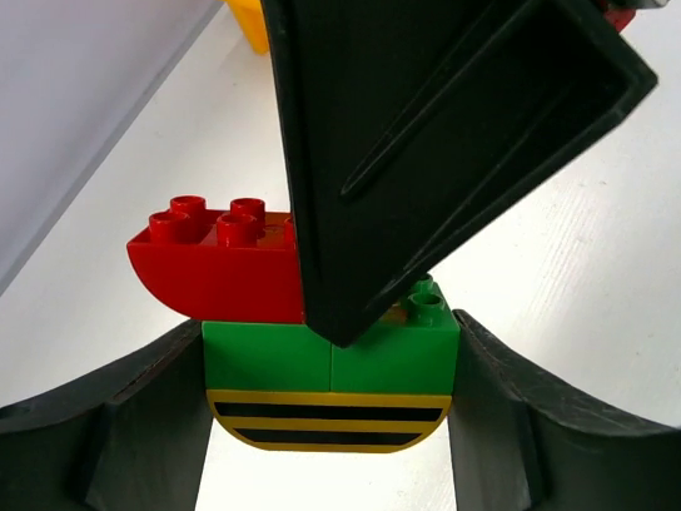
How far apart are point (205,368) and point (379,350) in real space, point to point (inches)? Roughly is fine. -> 2 in
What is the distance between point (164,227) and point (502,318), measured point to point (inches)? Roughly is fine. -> 13 in
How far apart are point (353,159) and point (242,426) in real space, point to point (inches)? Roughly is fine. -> 3 in
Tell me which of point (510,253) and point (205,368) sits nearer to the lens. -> point (205,368)
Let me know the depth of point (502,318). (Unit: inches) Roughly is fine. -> 15 in
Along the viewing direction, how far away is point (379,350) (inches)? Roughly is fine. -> 5 in
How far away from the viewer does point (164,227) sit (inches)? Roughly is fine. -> 4 in
